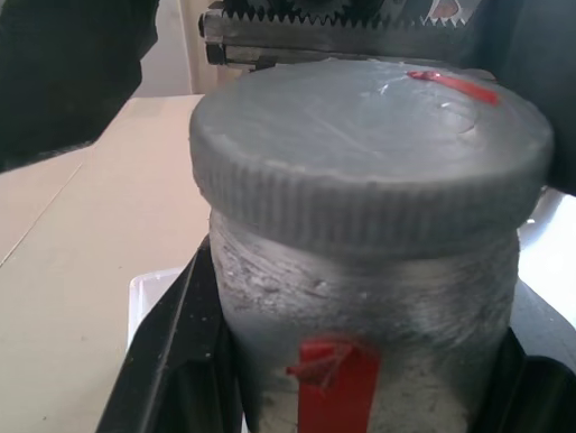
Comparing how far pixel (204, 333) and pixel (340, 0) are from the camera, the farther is pixel (340, 0).
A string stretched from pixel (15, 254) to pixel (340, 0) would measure 341 millimeters.
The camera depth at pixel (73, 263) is 327 millimeters.
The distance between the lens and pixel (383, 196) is 49 millimeters.
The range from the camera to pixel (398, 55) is 95 millimeters.
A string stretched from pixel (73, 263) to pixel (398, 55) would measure 303 millimeters.
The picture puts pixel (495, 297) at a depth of 58 millimeters.
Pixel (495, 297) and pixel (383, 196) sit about 23 millimeters from each other.
